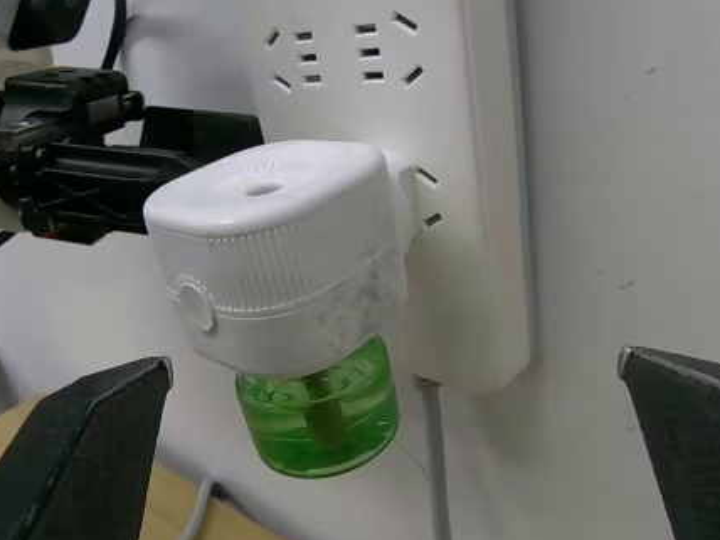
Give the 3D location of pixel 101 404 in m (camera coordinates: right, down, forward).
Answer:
(-0.031, 0.016, 0.078)

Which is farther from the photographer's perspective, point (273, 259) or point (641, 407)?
point (273, 259)

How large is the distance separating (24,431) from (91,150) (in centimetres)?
17.4

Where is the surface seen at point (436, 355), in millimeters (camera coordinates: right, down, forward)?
(26, 30, 225)

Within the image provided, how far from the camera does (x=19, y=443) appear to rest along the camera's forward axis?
0.071m

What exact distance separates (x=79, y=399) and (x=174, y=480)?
0.465 m

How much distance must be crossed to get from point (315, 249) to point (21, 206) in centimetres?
15.5

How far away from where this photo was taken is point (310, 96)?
213mm

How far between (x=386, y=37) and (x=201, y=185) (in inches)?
2.69

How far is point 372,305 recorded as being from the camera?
168mm

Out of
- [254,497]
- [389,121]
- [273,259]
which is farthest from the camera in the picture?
[254,497]

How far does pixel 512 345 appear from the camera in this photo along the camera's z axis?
0.712 ft

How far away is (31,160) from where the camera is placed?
23.1 centimetres

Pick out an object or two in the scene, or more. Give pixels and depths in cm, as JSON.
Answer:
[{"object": "mosquito repellent heater", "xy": [283, 264], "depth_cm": 14.5}]

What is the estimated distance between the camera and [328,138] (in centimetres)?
21.4

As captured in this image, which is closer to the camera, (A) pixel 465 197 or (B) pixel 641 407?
(B) pixel 641 407

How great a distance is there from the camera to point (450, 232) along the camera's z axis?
0.662 ft

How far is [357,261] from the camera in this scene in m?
0.159
